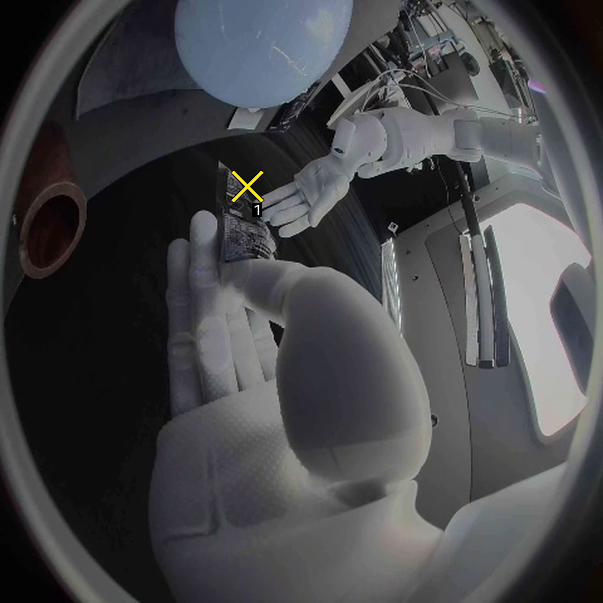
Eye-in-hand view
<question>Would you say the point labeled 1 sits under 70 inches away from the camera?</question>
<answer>Yep</answer>
